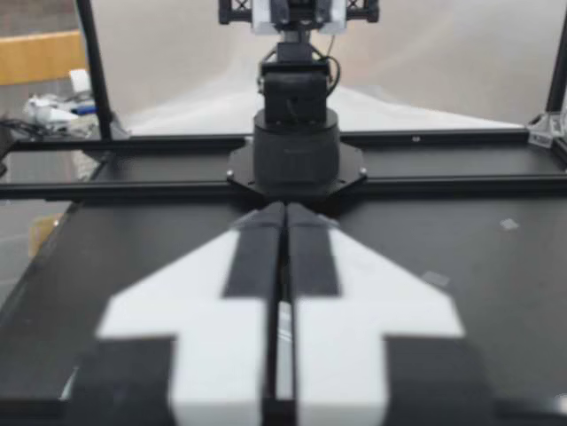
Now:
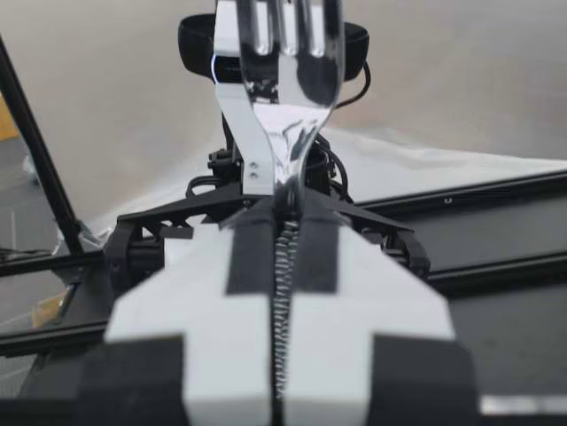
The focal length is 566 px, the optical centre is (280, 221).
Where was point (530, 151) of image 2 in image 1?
[486, 115]
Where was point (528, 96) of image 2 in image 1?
[490, 68]
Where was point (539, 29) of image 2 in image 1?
[504, 13]
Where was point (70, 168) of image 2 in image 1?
[113, 67]
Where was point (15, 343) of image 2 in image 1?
[55, 189]
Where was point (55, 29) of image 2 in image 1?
out of view
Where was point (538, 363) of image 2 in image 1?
[463, 235]
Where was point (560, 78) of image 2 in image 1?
[516, 55]
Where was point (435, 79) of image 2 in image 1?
[419, 46]
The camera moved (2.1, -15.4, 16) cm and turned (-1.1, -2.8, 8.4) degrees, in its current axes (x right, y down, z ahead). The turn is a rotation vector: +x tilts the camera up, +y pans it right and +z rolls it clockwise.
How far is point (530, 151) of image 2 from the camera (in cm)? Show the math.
Match in image 1: (486, 115)
Lens distortion: small
Without the rotation = (486, 115) rotated by (1.1, 2.8, -8.4) degrees = (500, 70)
Parallax in y = 70 - 151 = -81 px
Pixels from centre = 70 - 221 = -151 px
Depth = (focal length * move down - pixels from centre * move ahead) / parallax = (566 * (-15.4) - (-151) * 16) / (-81) = (-8716.4 - (-2416)) / (-81) = -6300.4 / (-81) = 77.8 cm
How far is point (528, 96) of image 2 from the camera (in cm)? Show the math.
Match in image 1: (490, 68)
Lens distortion: small
Without the rotation = (490, 68) rotated by (1.1, 2.8, -8.4) degrees = (497, 21)
Parallax in y = 21 - 96 = -75 px
Pixels from centre = 21 - 221 = -200 px
Depth = (focal length * move down - pixels from centre * move ahead) / parallax = (566 * (-15.4) - (-200) * 16) / (-75) = (-8716.4 - (-3200)) / (-75) = -5516.4 / (-75) = 73.6 cm
